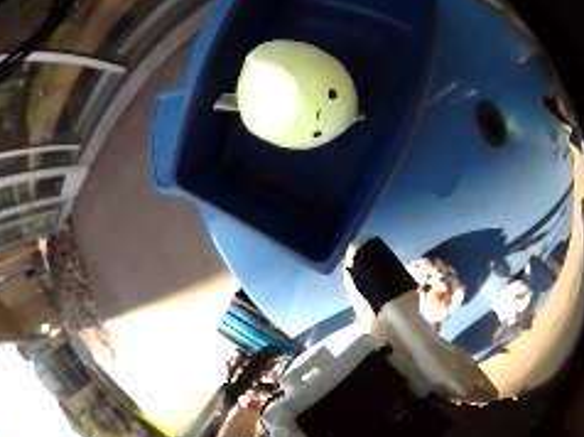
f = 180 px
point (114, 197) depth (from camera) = 140.1 centimeters.
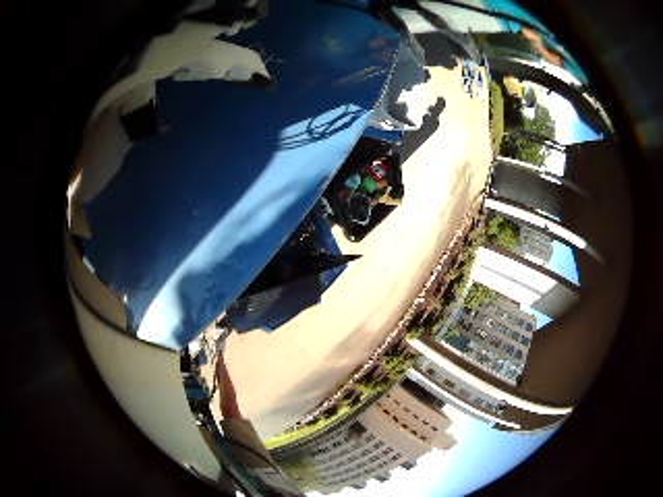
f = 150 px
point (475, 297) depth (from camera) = 476.5 centimeters.
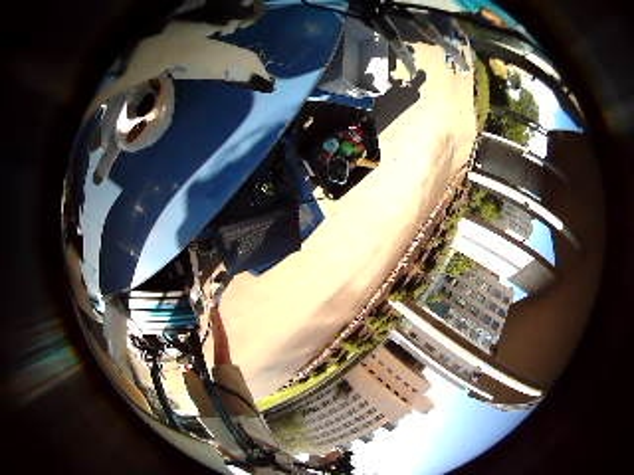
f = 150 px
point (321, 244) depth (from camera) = 156.0 centimeters.
